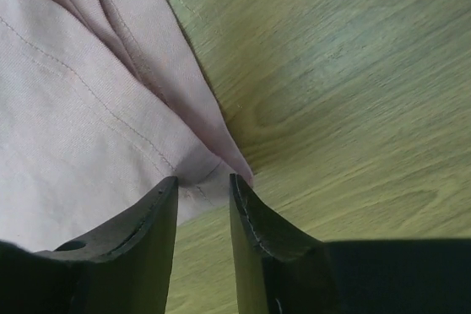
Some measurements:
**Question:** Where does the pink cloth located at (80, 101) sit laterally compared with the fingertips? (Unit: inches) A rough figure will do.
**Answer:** 2 inches left or so.

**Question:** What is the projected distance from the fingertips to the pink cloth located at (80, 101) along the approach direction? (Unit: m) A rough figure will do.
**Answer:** That'd be 0.03 meters.

